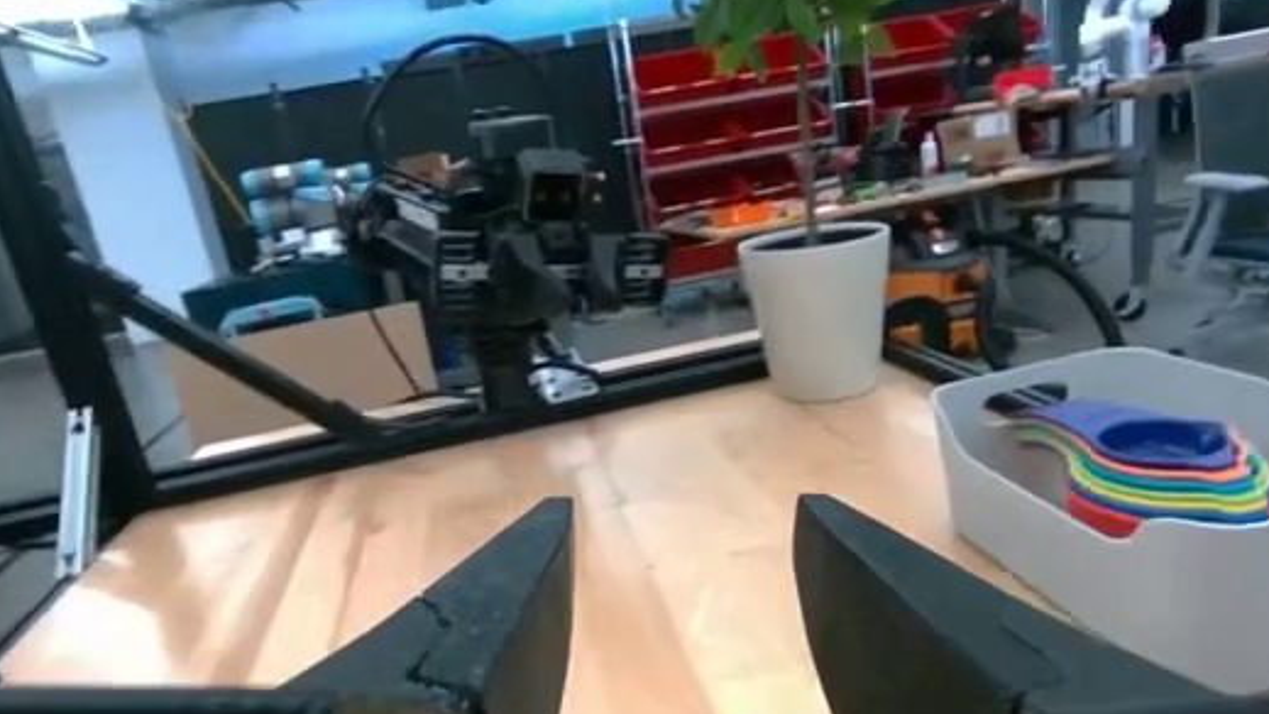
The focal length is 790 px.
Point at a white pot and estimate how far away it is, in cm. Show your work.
Location: (815, 284)
Opposite edges: (814, 245), (814, 399)
Apparent size = 399 - 245 = 154 px
True size: about 13.5 cm
Depth = focal length * true size / apparent size = 790 * 13.5 / 154 = 69.3 cm
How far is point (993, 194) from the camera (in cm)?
337.2
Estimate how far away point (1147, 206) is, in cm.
338.9
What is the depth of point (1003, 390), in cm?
46.6
